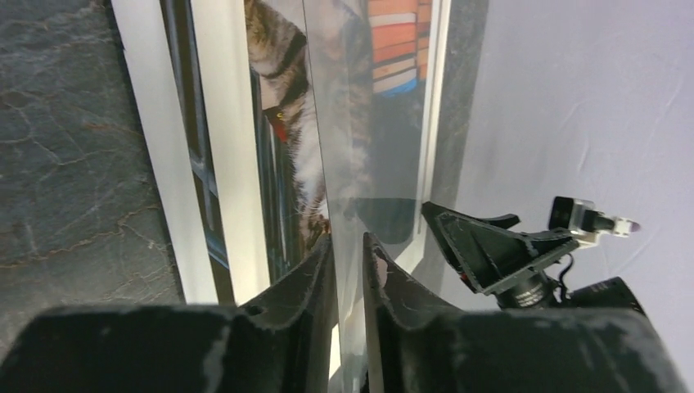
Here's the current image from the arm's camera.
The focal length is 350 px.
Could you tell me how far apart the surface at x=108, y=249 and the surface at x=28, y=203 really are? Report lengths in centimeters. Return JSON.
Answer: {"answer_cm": 2.9}
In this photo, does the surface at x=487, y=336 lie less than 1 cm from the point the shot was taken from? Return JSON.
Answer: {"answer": false}
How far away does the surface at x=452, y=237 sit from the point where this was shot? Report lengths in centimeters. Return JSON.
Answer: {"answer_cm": 33.2}
